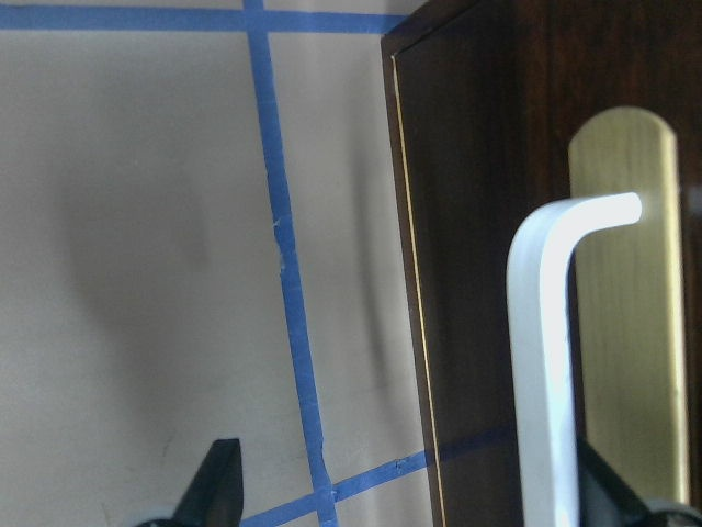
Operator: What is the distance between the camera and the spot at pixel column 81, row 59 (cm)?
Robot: approx. 22 centimeters
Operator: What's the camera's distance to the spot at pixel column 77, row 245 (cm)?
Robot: approx. 22 centimeters
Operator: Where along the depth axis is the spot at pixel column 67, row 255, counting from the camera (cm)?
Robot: approx. 22 centimeters
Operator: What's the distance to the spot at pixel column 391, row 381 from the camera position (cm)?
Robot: approx. 30 centimeters
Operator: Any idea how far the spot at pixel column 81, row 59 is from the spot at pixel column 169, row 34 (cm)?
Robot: approx. 4 centimeters
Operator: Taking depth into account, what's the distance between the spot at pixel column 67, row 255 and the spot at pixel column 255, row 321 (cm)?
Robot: approx. 9 centimeters
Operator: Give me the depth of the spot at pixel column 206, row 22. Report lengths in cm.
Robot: approx. 23 centimeters
